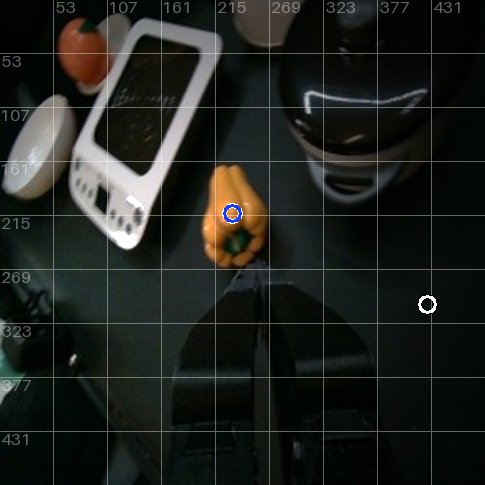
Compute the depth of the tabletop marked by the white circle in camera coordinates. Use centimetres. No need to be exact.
19
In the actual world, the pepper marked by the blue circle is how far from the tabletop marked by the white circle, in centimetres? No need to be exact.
14
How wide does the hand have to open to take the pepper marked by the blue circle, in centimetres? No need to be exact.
5
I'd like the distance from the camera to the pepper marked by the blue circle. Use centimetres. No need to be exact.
22
